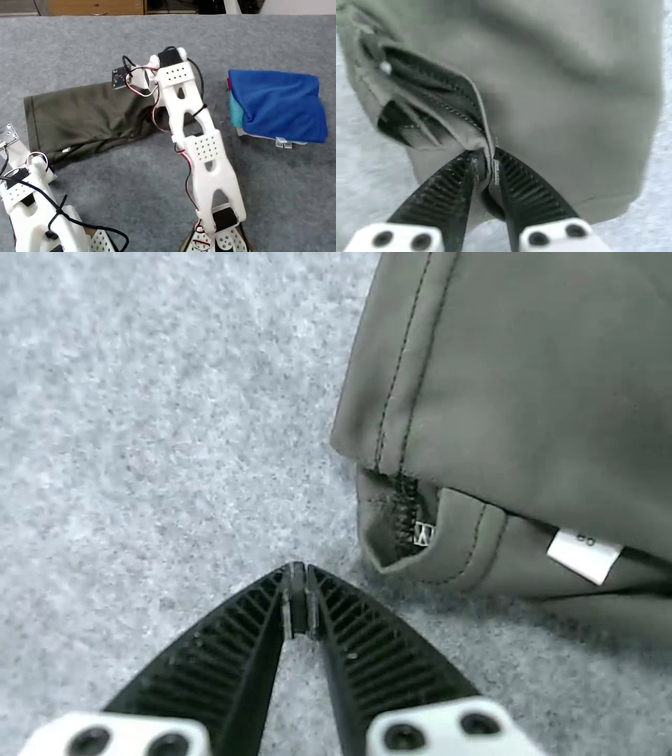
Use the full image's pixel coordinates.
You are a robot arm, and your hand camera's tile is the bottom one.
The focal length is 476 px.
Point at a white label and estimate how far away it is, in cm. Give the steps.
Pixel: (585, 554)
Opposite edges: (555, 534), (611, 567)
Apparent size = √((611 − 555)² + (567 − 534)²) = 65 px
True size ≈ 1.5 cm
Distance = focal length × true size ÷ apparent size = 476 × 1.5 ÷ 65 = 11.0 cm
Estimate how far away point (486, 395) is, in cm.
11.8
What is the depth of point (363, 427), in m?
0.121
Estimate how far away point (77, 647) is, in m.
0.136
